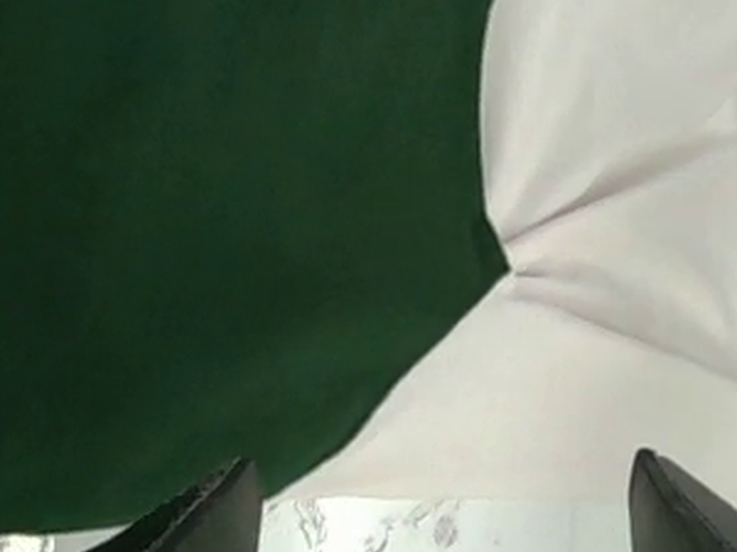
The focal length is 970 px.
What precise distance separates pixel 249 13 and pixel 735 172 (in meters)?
0.318

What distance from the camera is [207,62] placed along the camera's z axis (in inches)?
12.97

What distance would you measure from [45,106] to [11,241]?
4.3 cm

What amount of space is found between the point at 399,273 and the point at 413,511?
0.096m

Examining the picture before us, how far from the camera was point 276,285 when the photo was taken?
337 mm

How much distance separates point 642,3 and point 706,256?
0.449 ft

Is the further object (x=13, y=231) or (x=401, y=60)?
(x=401, y=60)

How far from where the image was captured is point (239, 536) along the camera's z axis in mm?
135

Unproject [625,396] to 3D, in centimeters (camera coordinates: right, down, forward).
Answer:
(12.7, 6.0, 46.6)

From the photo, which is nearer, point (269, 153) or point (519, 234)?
point (269, 153)

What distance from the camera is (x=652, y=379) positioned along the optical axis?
0.479 m

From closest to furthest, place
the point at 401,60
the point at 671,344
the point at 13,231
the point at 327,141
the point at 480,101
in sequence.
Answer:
the point at 13,231, the point at 327,141, the point at 401,60, the point at 480,101, the point at 671,344

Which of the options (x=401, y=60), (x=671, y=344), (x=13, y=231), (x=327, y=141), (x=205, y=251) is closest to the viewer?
(x=13, y=231)

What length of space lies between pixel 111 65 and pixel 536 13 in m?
0.209

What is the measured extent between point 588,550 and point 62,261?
280mm

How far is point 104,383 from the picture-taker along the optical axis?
29.6cm

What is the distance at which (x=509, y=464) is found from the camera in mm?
416

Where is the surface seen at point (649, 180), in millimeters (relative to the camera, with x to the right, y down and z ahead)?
(143, -49, 485)

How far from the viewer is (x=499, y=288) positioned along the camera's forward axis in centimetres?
41.5

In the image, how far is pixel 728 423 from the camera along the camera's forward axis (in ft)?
1.701

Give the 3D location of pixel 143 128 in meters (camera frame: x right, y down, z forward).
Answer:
(-0.070, -0.046, 0.314)

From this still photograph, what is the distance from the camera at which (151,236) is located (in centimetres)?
31.2

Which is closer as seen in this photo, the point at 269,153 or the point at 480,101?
the point at 269,153
